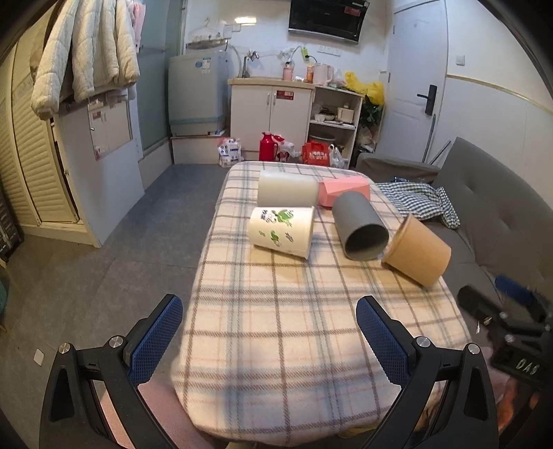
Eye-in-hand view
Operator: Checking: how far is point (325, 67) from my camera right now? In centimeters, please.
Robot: 145.4 centimeters
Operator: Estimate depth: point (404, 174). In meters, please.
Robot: 1.006 meters
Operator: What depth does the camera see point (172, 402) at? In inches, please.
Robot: 5.4 inches
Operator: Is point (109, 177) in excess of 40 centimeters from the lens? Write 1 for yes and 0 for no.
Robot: 1
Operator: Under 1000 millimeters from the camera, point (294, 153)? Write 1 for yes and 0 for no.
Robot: 0
